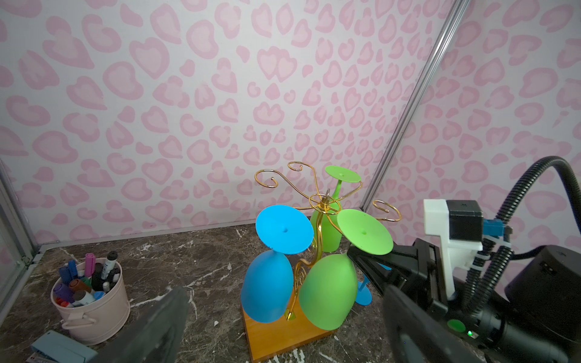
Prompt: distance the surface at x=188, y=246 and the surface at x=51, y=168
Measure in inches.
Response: approx. 14.0 in

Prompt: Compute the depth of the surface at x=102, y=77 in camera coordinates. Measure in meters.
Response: approx. 0.431 m

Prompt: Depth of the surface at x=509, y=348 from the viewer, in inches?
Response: approx. 7.8 in

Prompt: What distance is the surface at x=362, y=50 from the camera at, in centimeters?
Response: approx. 65.4 cm

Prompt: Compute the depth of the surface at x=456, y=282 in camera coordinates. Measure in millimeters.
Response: approx. 218 mm

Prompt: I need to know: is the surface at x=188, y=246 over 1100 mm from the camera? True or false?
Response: false

